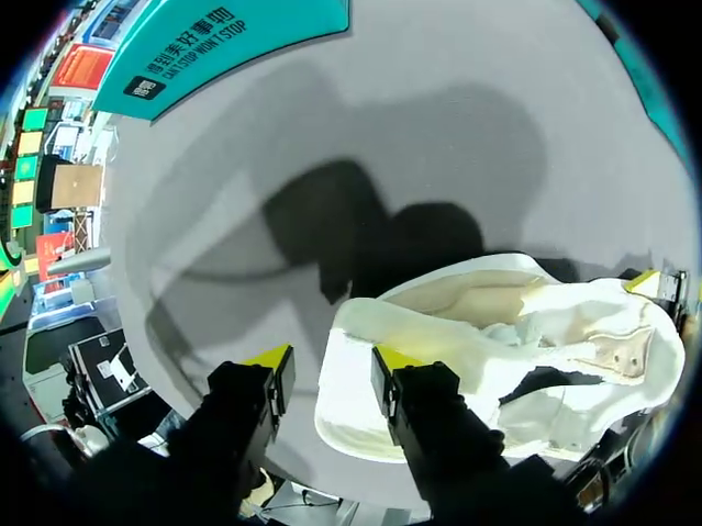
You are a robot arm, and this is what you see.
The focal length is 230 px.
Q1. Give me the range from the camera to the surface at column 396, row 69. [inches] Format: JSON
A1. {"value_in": 5.3}

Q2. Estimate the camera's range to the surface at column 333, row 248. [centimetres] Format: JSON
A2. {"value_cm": 17.4}

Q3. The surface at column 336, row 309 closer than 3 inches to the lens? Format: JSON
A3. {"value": false}

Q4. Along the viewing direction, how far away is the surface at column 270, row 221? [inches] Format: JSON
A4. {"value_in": 7.3}

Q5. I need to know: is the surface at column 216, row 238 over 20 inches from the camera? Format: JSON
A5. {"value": false}

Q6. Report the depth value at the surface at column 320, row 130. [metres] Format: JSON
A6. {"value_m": 0.162}

